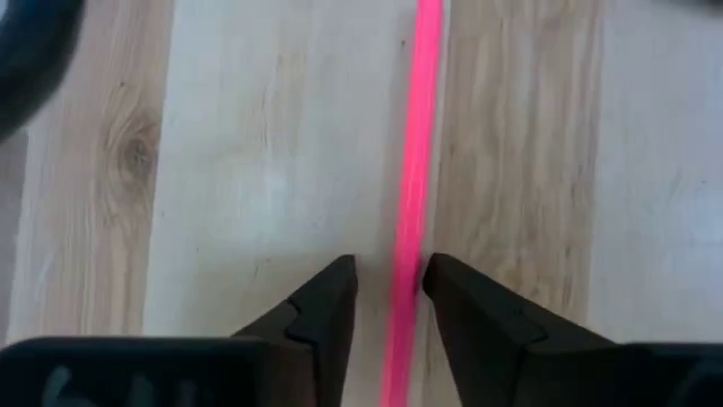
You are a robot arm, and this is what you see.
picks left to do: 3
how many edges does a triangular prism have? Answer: a triangular prism has nine edges.
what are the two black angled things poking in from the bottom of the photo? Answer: gripper fingers
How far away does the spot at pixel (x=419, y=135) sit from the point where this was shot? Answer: 95 mm
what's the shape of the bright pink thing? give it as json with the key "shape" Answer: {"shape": "long, thin and straight"}
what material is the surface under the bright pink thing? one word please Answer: wood
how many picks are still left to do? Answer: there are 3 picks left to do.
